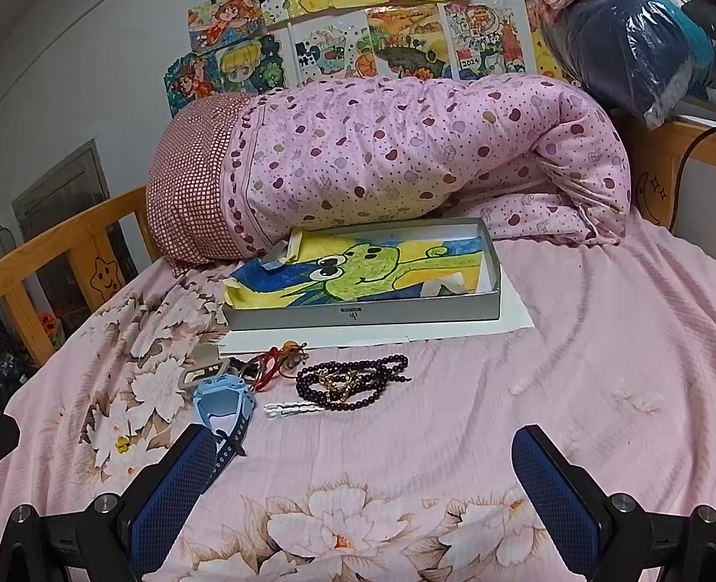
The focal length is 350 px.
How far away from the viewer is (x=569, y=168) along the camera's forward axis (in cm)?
44.5

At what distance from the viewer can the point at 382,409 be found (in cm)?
28.5

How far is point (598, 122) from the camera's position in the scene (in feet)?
1.296

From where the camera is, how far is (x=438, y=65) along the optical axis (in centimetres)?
105.1

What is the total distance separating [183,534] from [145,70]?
5.328ft

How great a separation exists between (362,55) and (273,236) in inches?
34.47

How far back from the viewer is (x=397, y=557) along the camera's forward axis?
0.162 metres

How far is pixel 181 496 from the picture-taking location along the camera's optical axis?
0.251ft

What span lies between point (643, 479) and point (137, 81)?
179.7 centimetres

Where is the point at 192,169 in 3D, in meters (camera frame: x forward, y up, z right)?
(0.626, 0.249, -0.330)

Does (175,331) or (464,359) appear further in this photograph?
(175,331)

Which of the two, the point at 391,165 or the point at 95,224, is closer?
the point at 391,165

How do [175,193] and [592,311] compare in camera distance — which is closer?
[592,311]

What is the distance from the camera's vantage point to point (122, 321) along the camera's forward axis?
50.7 cm

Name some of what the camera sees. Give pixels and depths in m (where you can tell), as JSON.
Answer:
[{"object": "grey tray", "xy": [364, 315], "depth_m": 0.398}, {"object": "white hair clip", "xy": [292, 409], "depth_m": 0.303}, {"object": "dark bead necklace", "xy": [350, 381]}, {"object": "red cord charm", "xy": [275, 366]}, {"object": "light blue watch", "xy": [223, 407], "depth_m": 0.303}]

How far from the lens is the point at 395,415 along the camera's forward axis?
0.908 ft

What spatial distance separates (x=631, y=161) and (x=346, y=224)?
22.61 inches

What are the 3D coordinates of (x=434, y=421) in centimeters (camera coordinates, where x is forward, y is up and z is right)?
(26.1, -10.3, 6.0)
